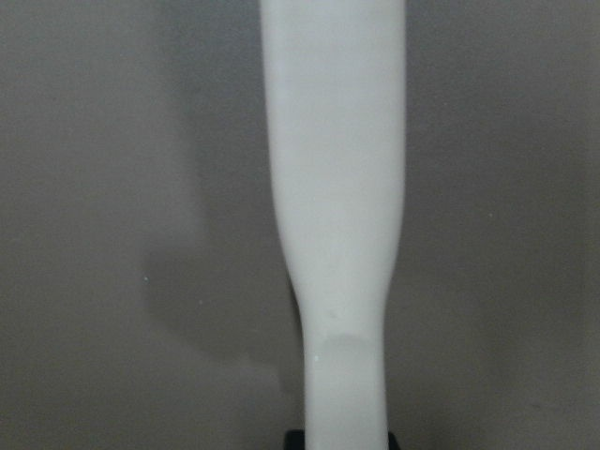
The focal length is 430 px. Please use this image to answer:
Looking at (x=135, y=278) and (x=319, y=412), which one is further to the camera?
(x=135, y=278)

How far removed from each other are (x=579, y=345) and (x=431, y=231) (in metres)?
0.081

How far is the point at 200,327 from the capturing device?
0.190m

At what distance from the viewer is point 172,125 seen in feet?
0.588

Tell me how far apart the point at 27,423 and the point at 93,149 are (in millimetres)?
131

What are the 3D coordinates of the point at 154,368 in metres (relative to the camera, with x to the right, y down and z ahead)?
(-0.065, 0.065, 0.193)

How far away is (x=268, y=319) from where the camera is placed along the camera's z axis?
18.8 cm

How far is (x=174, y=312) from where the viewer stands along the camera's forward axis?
19.0cm

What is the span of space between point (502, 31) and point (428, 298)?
0.365ft

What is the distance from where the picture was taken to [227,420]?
0.639 ft

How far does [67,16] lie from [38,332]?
13.6 centimetres

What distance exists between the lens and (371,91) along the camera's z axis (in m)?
0.121

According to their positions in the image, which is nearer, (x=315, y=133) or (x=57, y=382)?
(x=315, y=133)

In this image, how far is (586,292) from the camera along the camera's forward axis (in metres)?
0.182

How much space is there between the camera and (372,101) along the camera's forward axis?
12.1cm

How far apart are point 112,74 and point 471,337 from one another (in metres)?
0.186

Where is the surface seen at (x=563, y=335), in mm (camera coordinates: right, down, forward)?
(112, 48, 184)

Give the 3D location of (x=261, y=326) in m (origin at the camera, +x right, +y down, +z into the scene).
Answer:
(-0.017, 0.045, 0.189)

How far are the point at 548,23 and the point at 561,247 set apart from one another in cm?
9.0

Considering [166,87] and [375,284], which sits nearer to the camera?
[375,284]

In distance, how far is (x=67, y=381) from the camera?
19.6 centimetres
